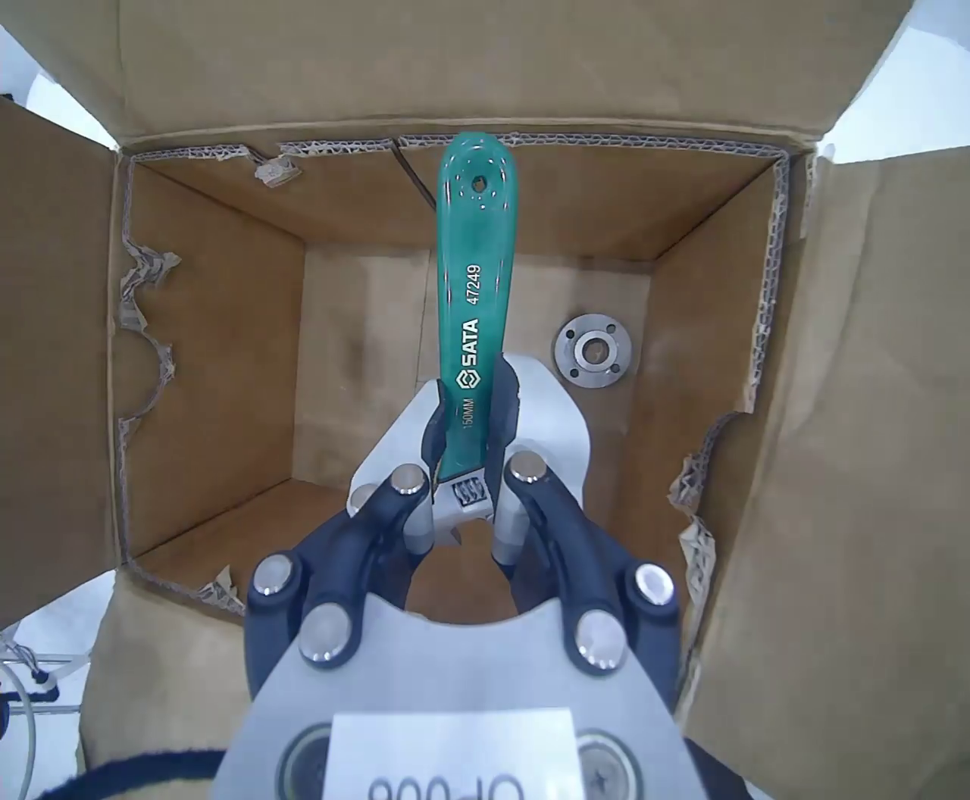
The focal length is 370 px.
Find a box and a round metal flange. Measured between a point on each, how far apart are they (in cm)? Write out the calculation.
Box: pixel (783, 432), depth ≈ 11.5 cm
Round metal flange: pixel (591, 348), depth ≈ 26.8 cm
Difference in the image plane ≈ 4.6 cm
Depth difference = 26.8 − 11.5 = 15.3 cm
Distance = √(difference in the image plane² + depth difference²) = √(4.6² + 15.3²) = 16.0 cm
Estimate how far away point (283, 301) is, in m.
0.297
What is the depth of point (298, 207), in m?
0.224
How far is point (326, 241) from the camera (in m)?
0.307
